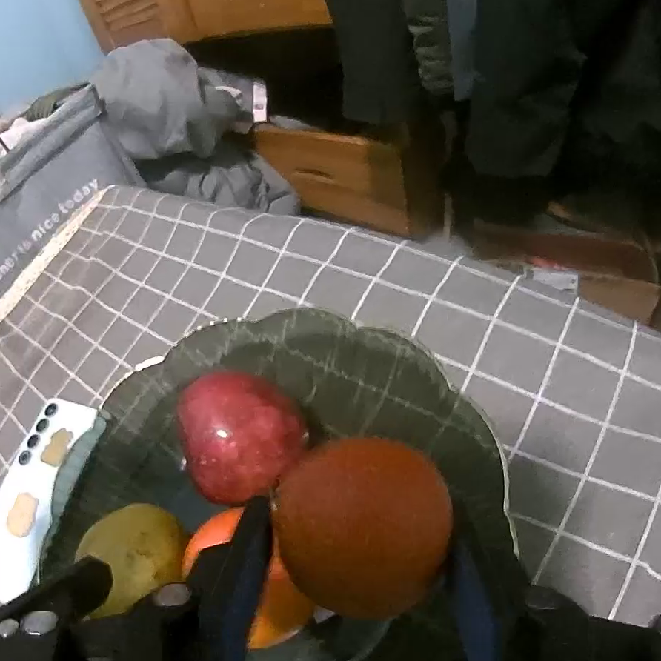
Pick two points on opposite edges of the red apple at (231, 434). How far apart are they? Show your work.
True size: about 6.2 cm
Edge pixels: (190, 476), (279, 387)
Size in pixels = sqrt((279 - 190)^2 + (476 - 387)^2) = 126 px
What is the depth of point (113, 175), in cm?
43.6
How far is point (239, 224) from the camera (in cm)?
33.2
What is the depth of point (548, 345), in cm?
23.9
